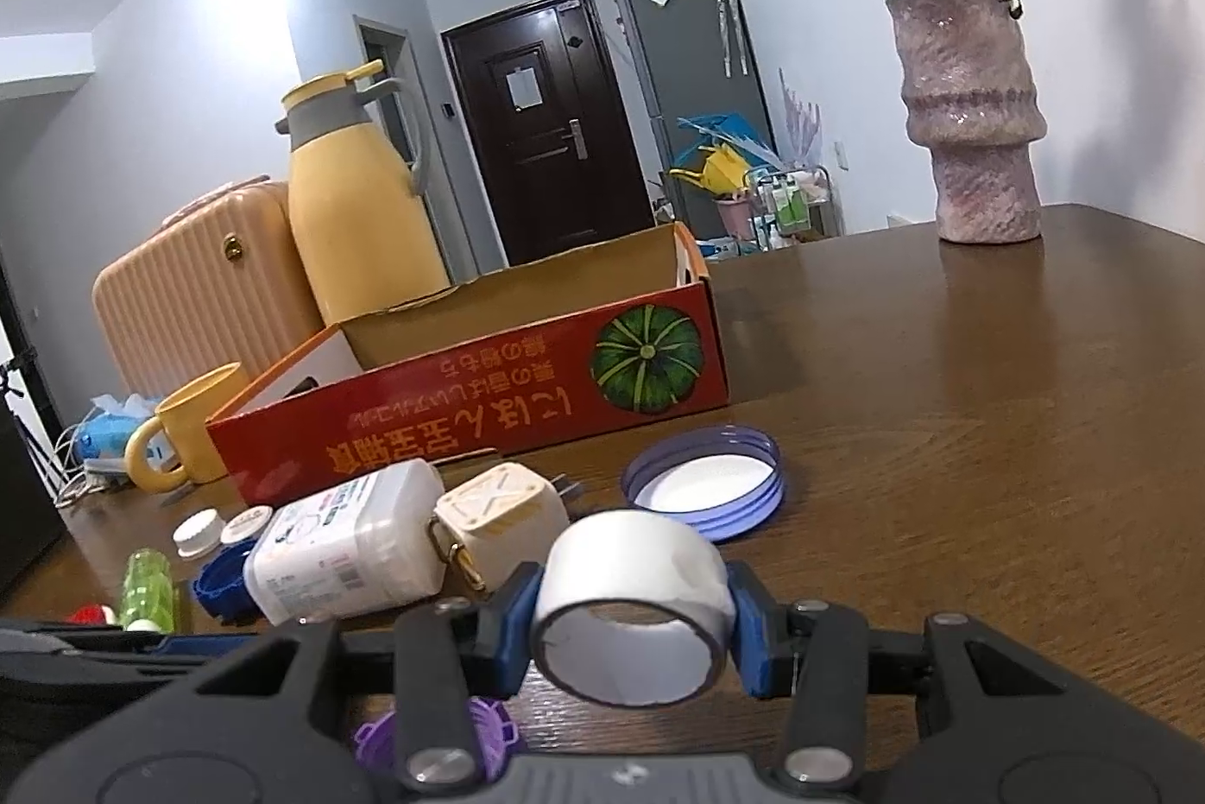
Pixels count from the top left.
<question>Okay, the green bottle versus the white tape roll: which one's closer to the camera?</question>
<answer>Closer: the white tape roll</answer>
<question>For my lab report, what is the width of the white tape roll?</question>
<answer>Maybe 3.7 cm.</answer>
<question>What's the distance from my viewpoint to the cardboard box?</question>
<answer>I'd estimate 33.2 cm.</answer>
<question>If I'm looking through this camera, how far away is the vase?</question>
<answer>Looks like 43.8 cm.</answer>
